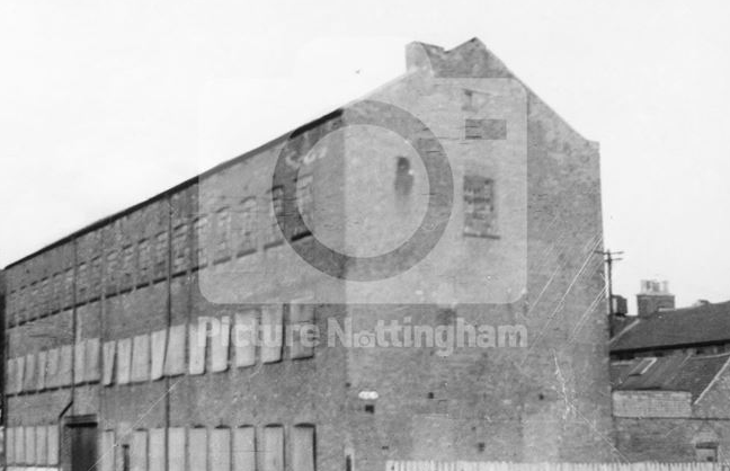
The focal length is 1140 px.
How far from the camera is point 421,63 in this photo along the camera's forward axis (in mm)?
26693

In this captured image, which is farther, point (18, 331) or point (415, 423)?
point (18, 331)

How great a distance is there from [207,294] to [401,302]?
7.50 metres

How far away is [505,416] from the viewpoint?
26319mm

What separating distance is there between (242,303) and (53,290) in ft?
55.6

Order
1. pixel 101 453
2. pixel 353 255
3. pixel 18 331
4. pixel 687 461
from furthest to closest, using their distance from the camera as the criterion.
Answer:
1. pixel 18 331
2. pixel 101 453
3. pixel 687 461
4. pixel 353 255

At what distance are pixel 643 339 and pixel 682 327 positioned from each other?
2.17 meters

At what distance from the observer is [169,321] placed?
33.2 meters

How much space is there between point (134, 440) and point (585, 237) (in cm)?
1555

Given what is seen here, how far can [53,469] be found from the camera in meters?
40.9

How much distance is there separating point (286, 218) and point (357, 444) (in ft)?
19.8

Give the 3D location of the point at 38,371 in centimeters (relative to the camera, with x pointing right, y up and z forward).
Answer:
(-1262, -525, 4430)

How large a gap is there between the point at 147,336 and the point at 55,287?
403 inches

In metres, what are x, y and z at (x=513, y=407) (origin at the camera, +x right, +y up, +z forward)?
(3.42, -3.96, 26.50)

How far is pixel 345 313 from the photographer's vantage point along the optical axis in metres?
25.0

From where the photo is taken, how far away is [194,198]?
1261 inches

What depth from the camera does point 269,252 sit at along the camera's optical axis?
28.2 metres

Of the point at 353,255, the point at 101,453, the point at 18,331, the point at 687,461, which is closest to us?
the point at 353,255

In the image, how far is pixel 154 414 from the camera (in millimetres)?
33875

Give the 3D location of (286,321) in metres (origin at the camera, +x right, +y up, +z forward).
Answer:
(-1.86, -2.05, 27.19)

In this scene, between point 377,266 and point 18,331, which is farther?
point 18,331

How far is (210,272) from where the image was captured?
31.0 meters

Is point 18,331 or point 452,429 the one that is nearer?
point 452,429
